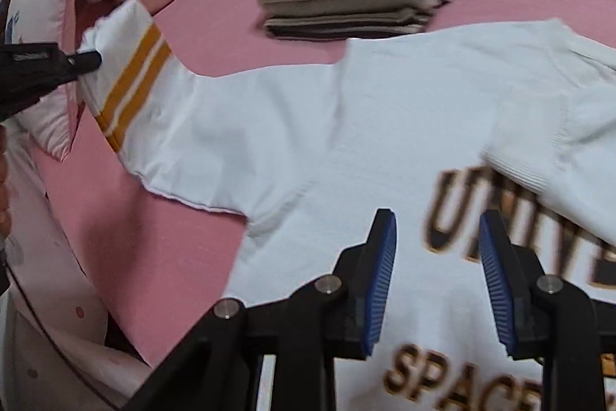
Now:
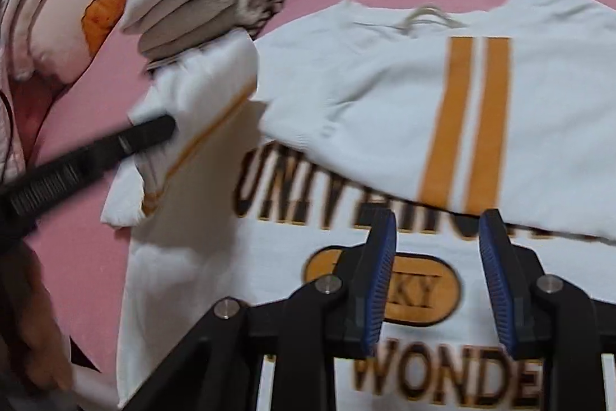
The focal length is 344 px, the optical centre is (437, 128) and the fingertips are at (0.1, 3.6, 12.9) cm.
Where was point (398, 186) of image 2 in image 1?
out of view
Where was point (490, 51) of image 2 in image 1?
out of view
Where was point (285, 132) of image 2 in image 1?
[512, 163]
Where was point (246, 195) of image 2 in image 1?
[446, 226]
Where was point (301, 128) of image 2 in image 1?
[532, 163]
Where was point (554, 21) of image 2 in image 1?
out of view
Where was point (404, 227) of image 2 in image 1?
out of view
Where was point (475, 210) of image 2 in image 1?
out of view
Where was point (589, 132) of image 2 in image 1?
out of view
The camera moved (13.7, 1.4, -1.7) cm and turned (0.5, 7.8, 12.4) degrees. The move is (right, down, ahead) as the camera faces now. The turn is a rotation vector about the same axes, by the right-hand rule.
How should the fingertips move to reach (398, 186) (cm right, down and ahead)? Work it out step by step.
Same point in image 1: out of view, so can't triangulate
Depth ≈ 21.2 cm
Right of the camera = (x - centre x) · depth / focal length = (398 - 437) · 21.2 / 344 = -2.4 cm
Down from the camera = (y - centre y) · depth / focal length = (186 - 128) · 21.2 / 344 = 3.6 cm
Offset = (right, down, depth) - fingertips = (-2.4, 3.6, 21.2) - (0.1, 3.6, 12.9) = (-2.5, 0.0, 8.3) cm
Would closing now pinch that exact spot? no
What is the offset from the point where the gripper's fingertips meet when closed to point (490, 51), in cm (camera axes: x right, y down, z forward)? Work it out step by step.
Same point in image 1: out of view, so can't triangulate
Depth ≈ 26.2 cm
Right of the camera = (x - centre x) · depth / focal length = (490 - 437) · 26.2 / 344 = 4.0 cm
Down from the camera = (y - centre y) · depth / focal length = (51 - 128) · 26.2 / 344 = -5.9 cm
Offset = (right, down, depth) - fingertips = (4.0, -5.9, 26.2) - (0.1, 3.6, 12.9) = (3.9, -9.5, 13.3) cm
Would closing now pinch that exact spot? no
